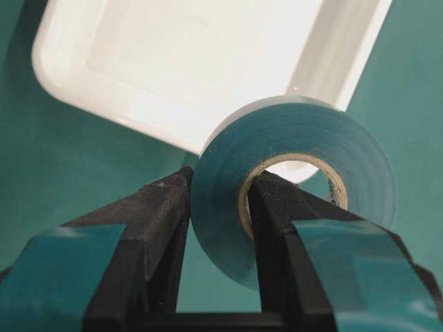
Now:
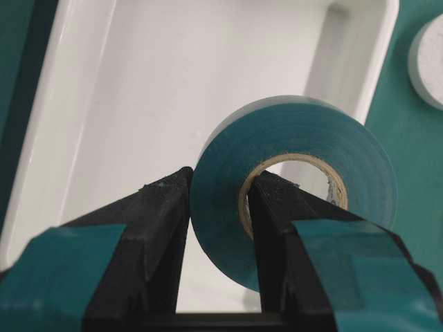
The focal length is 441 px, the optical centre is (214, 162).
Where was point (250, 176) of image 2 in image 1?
moved
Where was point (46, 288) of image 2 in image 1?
on the gripper
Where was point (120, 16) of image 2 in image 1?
out of view
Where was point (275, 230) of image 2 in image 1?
on the gripper
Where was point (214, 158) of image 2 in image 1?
moved
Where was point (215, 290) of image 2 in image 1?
hidden
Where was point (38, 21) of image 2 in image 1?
out of view
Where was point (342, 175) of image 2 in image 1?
moved
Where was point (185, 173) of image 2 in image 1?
on the gripper
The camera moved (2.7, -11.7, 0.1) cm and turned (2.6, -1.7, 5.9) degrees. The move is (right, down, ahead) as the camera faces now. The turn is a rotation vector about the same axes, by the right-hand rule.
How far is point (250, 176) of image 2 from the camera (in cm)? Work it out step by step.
Same point in image 1: it moved, so can't triangulate
Depth ≈ 14.5 cm
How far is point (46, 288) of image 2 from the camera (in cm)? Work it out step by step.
Same point in image 1: it moves with the camera, so can't triangulate
Depth ≈ 7.5 cm
